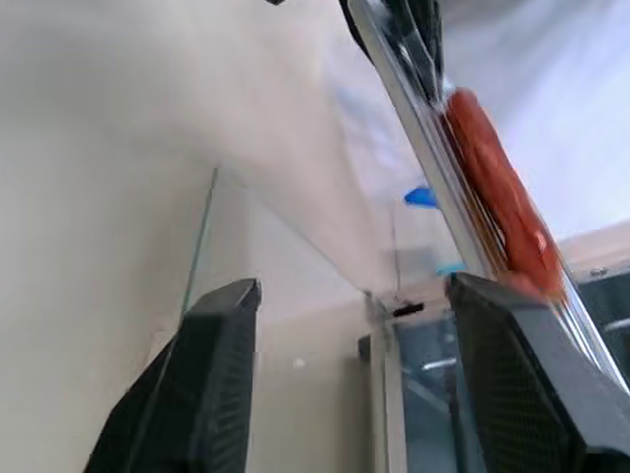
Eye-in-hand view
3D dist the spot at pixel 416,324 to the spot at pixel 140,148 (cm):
18.1
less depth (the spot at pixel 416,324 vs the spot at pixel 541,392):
spot at pixel 541,392
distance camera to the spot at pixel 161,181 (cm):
24.7
